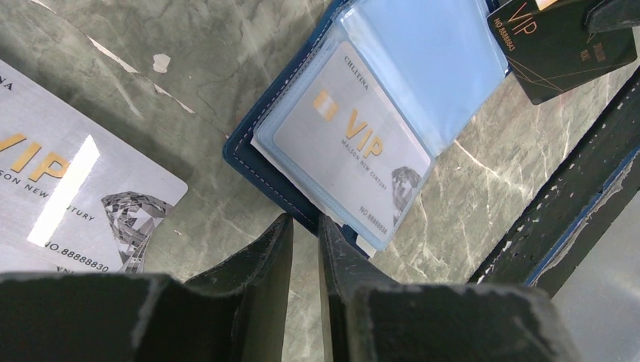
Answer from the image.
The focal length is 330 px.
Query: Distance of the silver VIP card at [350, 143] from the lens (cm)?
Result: about 14.9 centimetres
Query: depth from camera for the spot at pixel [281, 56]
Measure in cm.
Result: about 14.2 centimetres
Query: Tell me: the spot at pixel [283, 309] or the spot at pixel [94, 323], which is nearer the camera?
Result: the spot at pixel [94, 323]
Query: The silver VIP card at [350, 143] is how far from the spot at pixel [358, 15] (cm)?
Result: about 5.5 centimetres
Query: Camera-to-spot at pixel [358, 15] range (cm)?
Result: about 13.8 centimetres
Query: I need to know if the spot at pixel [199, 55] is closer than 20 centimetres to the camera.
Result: yes
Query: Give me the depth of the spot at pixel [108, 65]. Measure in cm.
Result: about 11.8 centimetres
